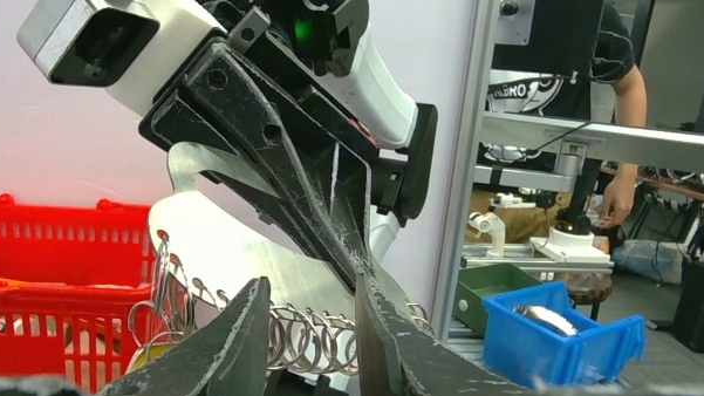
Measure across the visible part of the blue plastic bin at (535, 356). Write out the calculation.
Actual size: about 25.0 cm
Edge pixels: (485, 338), (643, 328)
Apparent size = sqrt((643 - 485)^2 + (338 - 328)^2) = 158 px
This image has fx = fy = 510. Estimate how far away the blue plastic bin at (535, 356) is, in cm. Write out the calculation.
Depth = focal length * actual size / apparent size = 510 * 25.0 / 158 = 80.7 cm
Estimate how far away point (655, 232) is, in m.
4.170
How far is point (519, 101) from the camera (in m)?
0.900
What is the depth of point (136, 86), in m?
0.232
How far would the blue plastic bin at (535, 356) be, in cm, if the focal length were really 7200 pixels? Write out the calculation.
Depth = focal length * actual size / apparent size = 7200 * 25.0 / 158 = 1139.2 cm
